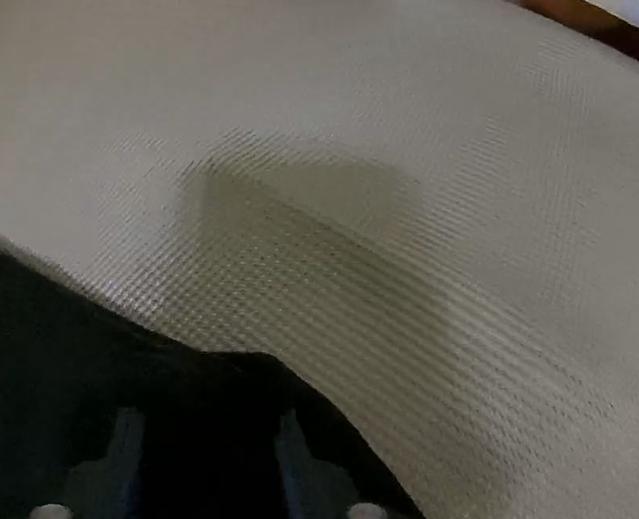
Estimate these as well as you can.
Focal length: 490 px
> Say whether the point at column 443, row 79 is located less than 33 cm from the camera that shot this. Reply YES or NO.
YES
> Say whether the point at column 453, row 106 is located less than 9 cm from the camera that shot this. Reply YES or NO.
NO
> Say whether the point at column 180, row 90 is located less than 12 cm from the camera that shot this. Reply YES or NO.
NO
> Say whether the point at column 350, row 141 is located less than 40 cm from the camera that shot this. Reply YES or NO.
YES
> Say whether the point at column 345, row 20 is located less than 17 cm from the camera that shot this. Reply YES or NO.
NO
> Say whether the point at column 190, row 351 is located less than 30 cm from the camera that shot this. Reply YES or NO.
YES
